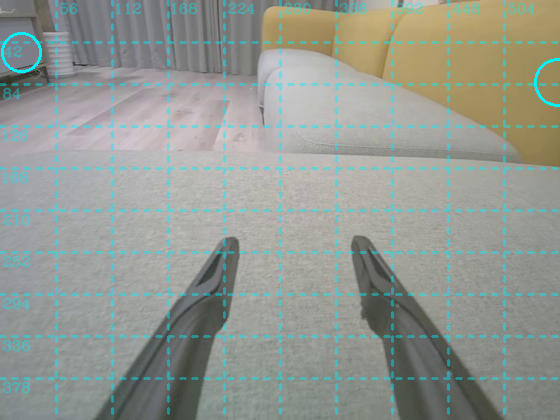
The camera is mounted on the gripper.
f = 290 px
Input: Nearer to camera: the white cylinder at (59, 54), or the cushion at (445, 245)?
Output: The cushion.
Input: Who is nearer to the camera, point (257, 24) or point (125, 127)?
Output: Point (125, 127).
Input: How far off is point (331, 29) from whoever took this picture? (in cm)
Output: 236.5 cm.
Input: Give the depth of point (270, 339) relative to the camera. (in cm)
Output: 15.2 cm.
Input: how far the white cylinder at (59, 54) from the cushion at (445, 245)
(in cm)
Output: 332.4 cm.
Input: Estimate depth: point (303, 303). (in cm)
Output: 17.1 cm.
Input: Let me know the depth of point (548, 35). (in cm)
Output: 61.8 cm.
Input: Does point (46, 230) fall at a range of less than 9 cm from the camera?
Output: No.
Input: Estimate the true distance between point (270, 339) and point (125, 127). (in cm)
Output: 169.8 cm.
